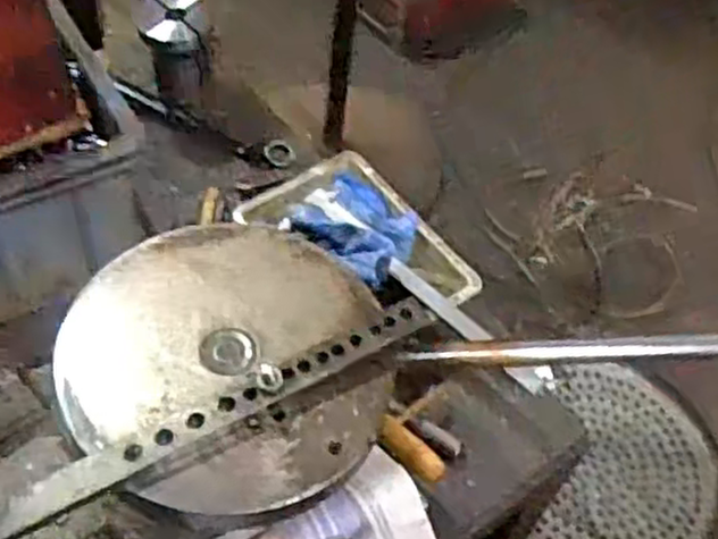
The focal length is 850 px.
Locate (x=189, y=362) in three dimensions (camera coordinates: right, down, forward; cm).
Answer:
(-9.7, 5.3, 48.5)

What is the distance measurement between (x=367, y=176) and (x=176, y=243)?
0.224 metres

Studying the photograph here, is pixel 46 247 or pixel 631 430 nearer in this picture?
pixel 46 247

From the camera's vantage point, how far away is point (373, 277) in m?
0.631

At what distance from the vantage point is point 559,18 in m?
2.297

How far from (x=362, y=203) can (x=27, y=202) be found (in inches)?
10.11

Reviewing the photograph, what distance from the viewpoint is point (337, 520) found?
1.741 ft

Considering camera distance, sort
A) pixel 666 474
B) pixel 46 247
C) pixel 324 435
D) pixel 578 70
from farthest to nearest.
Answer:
pixel 578 70 > pixel 666 474 > pixel 46 247 > pixel 324 435

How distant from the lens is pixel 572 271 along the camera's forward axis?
5.198 feet

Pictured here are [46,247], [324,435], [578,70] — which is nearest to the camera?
[324,435]

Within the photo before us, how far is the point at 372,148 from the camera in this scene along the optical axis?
1.871m

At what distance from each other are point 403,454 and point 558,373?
94.2 cm

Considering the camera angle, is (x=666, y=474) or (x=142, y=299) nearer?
(x=142, y=299)

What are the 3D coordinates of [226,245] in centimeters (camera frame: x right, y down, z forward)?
(-8.4, -1.5, 53.9)

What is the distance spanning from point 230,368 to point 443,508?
0.207 meters

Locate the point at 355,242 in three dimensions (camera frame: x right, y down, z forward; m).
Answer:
(-0.003, -0.020, 0.640)

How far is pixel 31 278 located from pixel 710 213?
1595 mm

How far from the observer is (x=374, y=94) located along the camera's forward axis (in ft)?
6.074

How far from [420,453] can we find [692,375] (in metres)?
1.041

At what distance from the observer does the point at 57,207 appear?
0.612 meters

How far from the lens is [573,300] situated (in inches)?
63.02

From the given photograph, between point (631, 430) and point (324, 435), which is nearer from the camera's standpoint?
point (324, 435)

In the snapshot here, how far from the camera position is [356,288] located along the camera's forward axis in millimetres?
525
